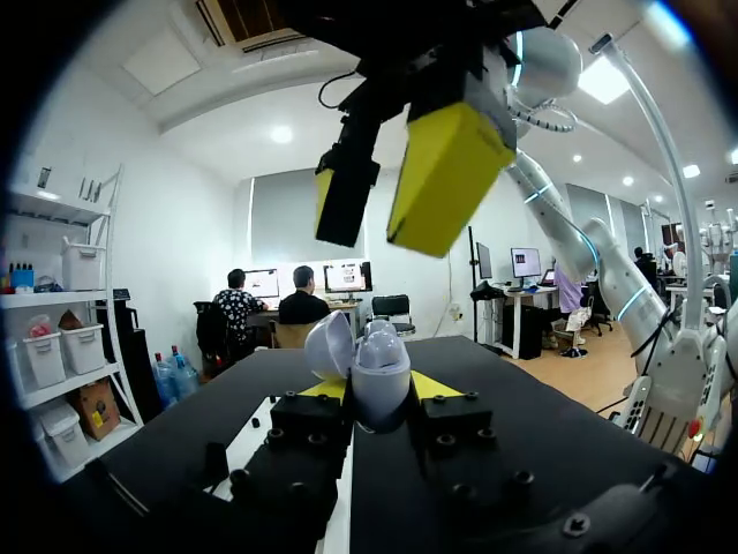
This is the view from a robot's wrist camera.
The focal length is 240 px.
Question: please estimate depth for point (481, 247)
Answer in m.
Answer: 2.248 metres

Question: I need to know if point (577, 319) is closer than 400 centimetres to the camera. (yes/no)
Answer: Yes

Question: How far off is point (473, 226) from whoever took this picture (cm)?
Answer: 289.4 centimetres

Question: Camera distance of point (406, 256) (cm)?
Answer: 297.0 centimetres

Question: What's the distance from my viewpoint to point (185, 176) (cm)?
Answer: 179.5 centimetres

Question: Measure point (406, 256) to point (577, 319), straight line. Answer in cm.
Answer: 209.3 centimetres

